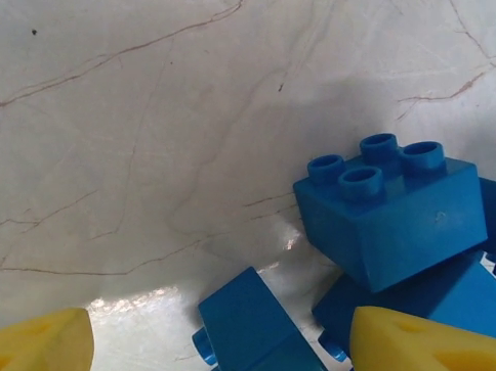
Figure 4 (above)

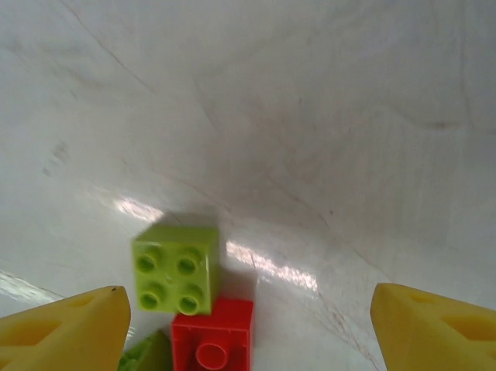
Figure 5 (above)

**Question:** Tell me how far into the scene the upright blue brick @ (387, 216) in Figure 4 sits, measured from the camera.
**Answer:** Its depth is about 87 millimetres.

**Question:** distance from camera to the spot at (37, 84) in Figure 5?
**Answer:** I'd estimate 131 millimetres.

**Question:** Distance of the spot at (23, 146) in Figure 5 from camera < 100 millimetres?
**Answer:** no

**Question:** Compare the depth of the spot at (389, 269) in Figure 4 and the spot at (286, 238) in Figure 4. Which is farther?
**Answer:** I'd go with the spot at (286, 238) in Figure 4.

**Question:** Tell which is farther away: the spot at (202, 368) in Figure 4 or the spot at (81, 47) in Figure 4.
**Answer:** Farther: the spot at (202, 368) in Figure 4

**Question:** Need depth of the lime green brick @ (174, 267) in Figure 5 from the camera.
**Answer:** 117 millimetres.

